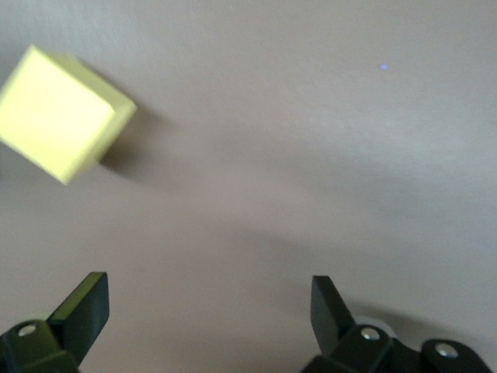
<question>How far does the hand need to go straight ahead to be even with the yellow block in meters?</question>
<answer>0.060</answer>
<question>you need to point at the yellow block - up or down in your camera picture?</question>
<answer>up</answer>
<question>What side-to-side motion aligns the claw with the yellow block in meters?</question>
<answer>0.101 left</answer>
